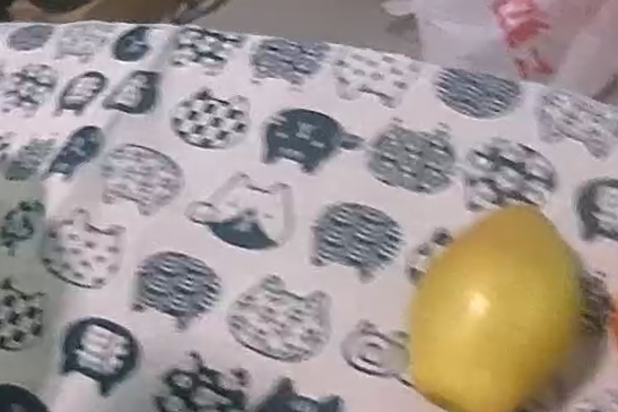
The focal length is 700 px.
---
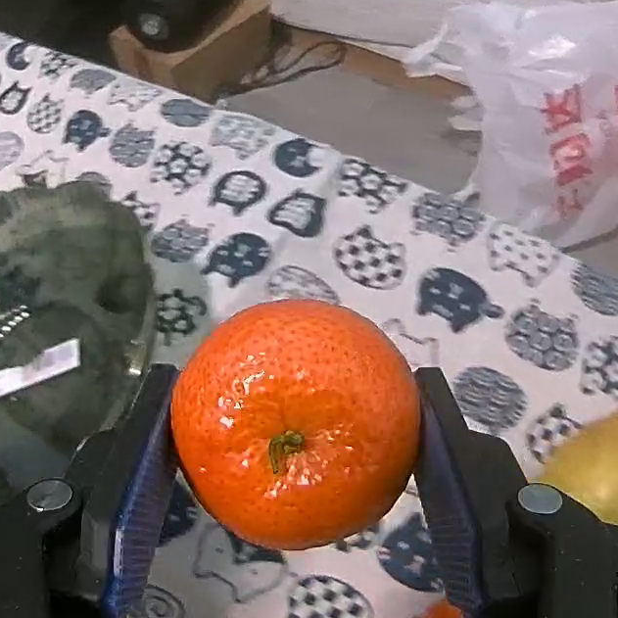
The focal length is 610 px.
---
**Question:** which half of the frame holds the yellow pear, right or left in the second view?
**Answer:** right

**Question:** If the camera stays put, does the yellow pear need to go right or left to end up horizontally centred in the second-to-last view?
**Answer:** left

